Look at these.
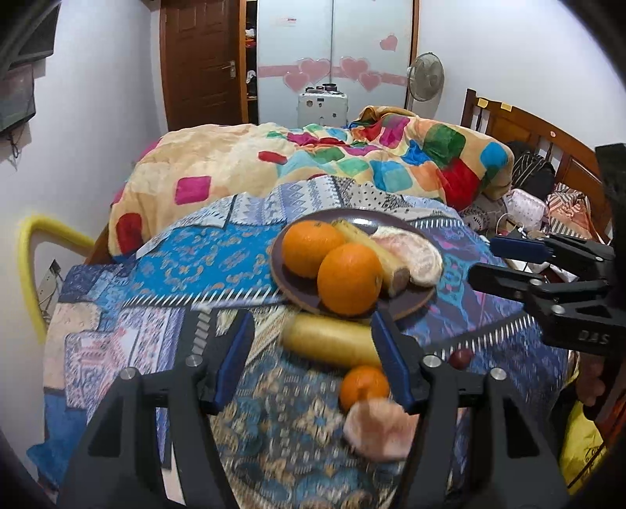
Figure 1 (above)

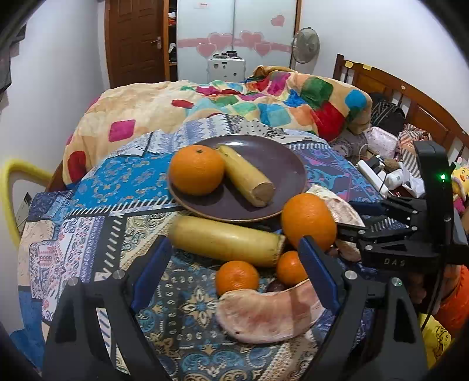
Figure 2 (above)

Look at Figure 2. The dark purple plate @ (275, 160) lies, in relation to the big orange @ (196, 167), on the right side of it in the image.
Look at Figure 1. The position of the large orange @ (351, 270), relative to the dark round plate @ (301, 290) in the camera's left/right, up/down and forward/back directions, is 1.6in right, 0.9in up and 2.0in back.
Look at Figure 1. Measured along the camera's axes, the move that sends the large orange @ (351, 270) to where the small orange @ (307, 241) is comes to 1.4in left, 1.0in up and 1.5in forward.
